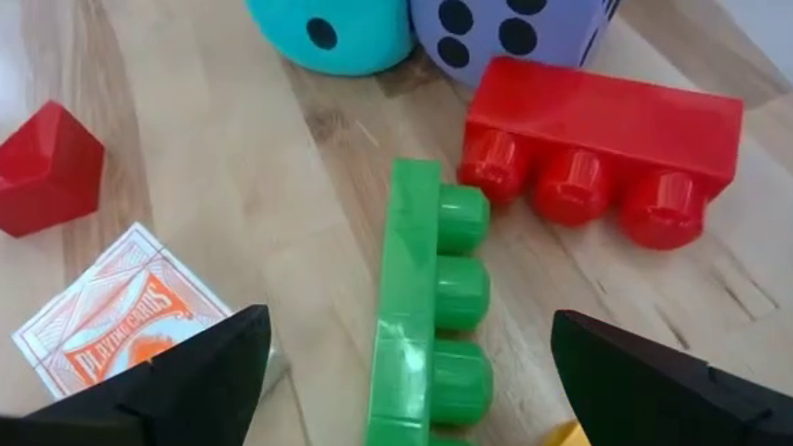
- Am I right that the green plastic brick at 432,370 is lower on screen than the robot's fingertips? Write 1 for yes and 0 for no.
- 1.
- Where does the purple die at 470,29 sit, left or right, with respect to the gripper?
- Right.
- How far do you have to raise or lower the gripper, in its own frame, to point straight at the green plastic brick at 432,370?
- Down by 3.0 cm.
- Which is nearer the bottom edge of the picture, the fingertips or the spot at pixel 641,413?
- The spot at pixel 641,413.
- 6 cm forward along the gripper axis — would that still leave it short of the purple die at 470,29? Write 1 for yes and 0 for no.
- 1
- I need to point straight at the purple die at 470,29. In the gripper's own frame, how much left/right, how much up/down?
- Right by 3.3 cm; up by 7.7 cm.
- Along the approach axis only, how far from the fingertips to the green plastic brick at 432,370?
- 2.3 cm.
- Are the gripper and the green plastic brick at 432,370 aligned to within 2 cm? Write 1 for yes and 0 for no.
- 0
